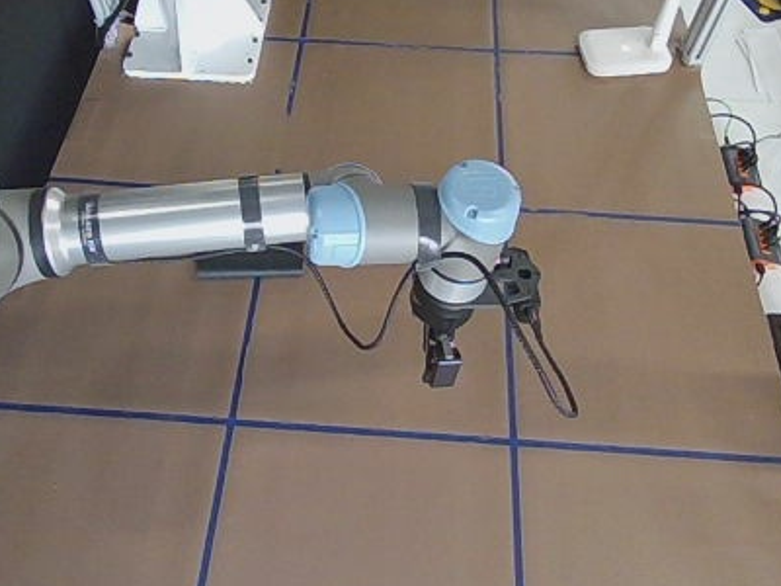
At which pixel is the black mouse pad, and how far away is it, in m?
(246, 262), 1.151 m
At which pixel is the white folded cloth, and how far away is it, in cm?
(774, 63), 158.4 cm
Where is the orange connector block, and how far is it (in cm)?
(758, 219), 129.9 cm
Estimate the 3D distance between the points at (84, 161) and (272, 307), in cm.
46.8
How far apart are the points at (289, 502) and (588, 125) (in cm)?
85.3
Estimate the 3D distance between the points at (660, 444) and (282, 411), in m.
0.534
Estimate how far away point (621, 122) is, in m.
1.356
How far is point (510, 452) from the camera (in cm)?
100.0
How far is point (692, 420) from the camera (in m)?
1.026
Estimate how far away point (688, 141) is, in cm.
132.3
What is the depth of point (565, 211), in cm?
123.5
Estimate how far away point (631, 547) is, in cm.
92.9
